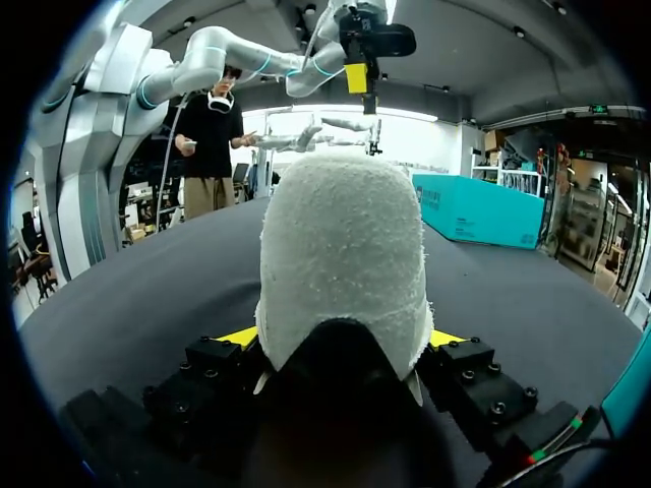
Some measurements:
The white shoe at (341, 263) appears at a camera distance of 7 centimetres.
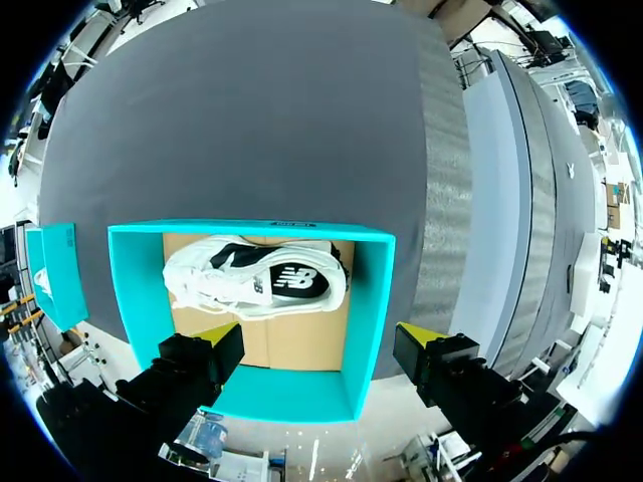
The teal shoebox at (368, 301) appears at a camera distance of 26 centimetres.
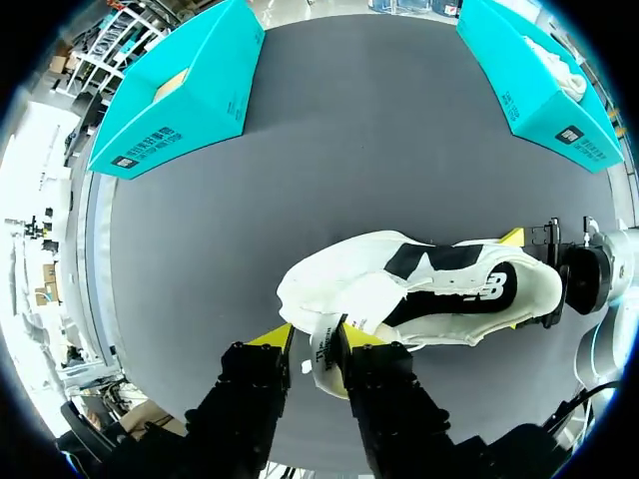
The surface at (208, 252) appears at a camera distance of 28 centimetres.
